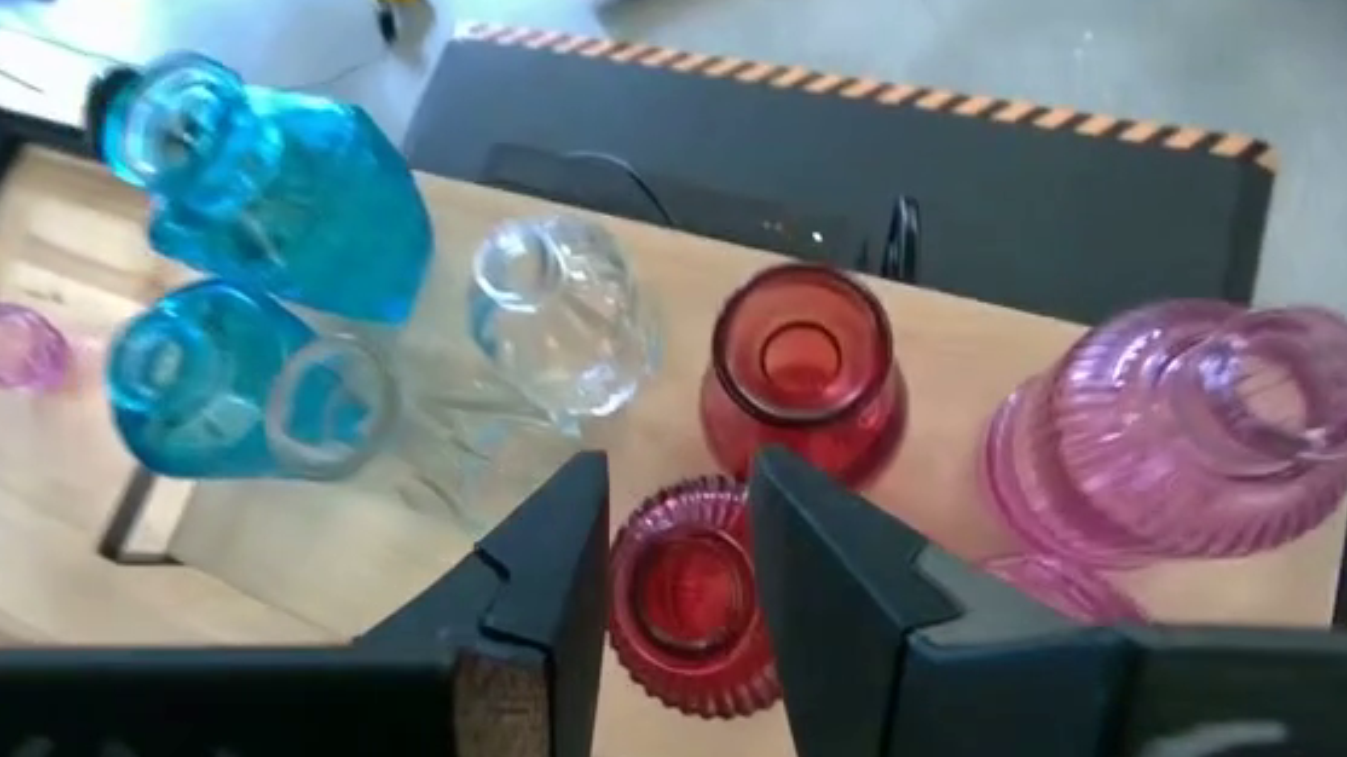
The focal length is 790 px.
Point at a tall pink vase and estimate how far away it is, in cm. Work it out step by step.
Location: (1174, 451)
Endpoints: (1172, 303), (1172, 557)
Apparent size = 557 − 303 = 254 px
Actual size ≈ 6.1 cm
Depth = focal length × actual size / apparent size = 790 × 6.1 / 254 = 19.0 cm
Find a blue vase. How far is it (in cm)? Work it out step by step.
Location: (269, 168)
Endpoints: (227, 278), (287, 94)
Apparent size = √((287 − 227)² + (278 − 94)²) = 194 px
Actual size ≈ 6.6 cm
Depth = focal length × actual size / apparent size = 790 × 6.6 / 194 = 26.9 cm
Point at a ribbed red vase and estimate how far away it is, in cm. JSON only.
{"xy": [690, 637], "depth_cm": 17.8}
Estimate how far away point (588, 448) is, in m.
0.304
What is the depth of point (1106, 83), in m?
1.311
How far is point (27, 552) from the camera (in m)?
0.530
